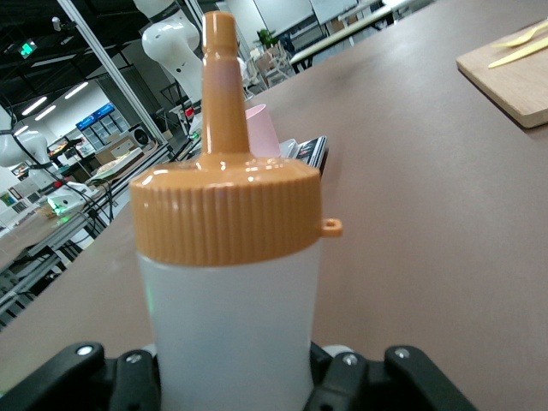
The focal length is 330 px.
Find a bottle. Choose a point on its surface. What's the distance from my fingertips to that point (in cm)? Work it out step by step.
Where the fingertips would meet: pixel (254, 327), depth ≈ 16.4 cm
Bottle: pixel (231, 227), depth ≈ 7.2 cm
Ahead = object depth − fingertip depth = 7.2 − 16.4 = -9.2 cm
Right of the fingertips ≈ 0.1 cm
Down from the fingertips ≈ -5.5 cm
Distance = √(ahead² + right² + down²) = √((-9.2)² + 0.1² + (-5.5)²) = 10.7 cm
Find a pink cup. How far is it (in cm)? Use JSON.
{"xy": [263, 139], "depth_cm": 51.3}
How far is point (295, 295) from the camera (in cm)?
8.4
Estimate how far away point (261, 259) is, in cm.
7.5
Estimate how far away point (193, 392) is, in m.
0.094
